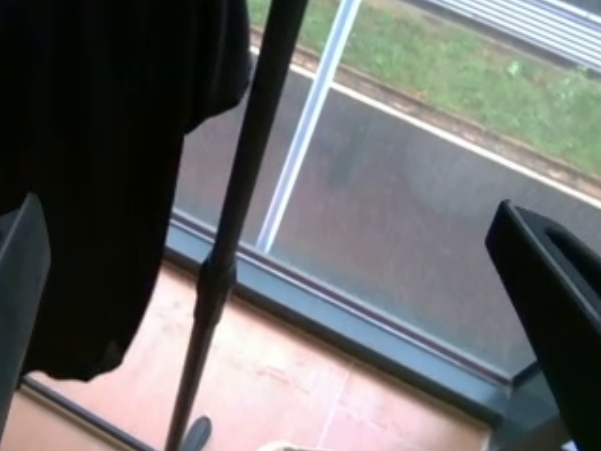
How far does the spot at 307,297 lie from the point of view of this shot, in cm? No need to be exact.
156
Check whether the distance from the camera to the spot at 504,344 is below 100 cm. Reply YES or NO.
NO.
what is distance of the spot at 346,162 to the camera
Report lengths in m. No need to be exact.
1.31
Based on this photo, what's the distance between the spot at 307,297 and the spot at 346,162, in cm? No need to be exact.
41
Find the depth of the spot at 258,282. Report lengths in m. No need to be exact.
1.54
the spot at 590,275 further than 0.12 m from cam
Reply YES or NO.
YES.
